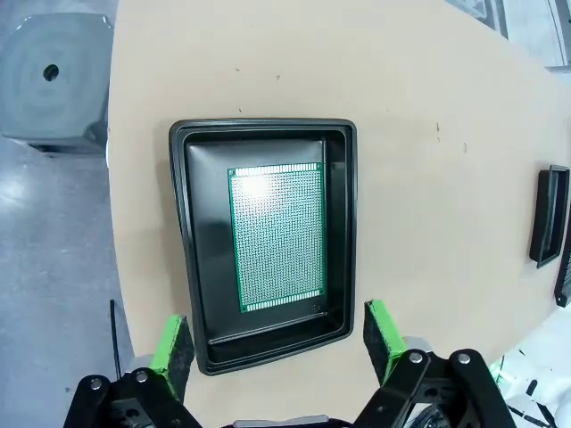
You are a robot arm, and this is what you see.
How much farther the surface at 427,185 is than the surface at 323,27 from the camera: 3.1 inches.
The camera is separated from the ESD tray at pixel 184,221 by 7.8 inches.
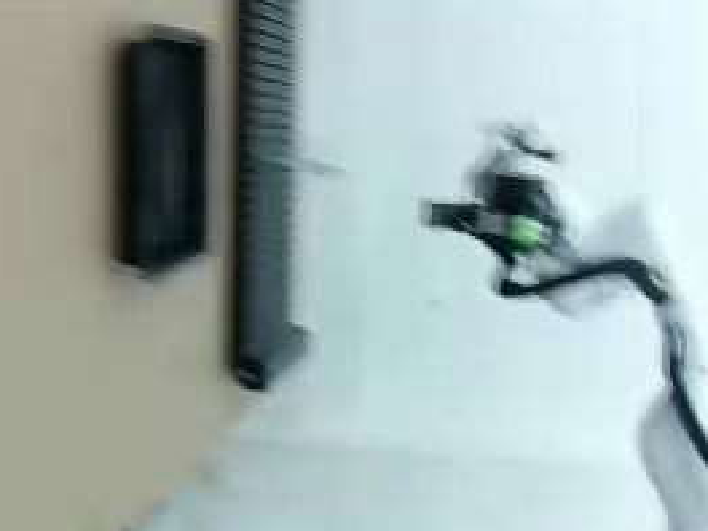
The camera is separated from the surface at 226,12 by 35.9 inches.
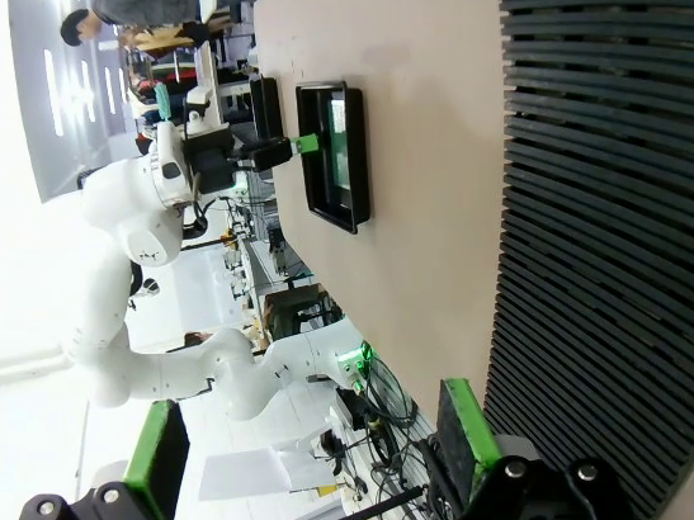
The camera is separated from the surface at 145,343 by 112.5 inches.
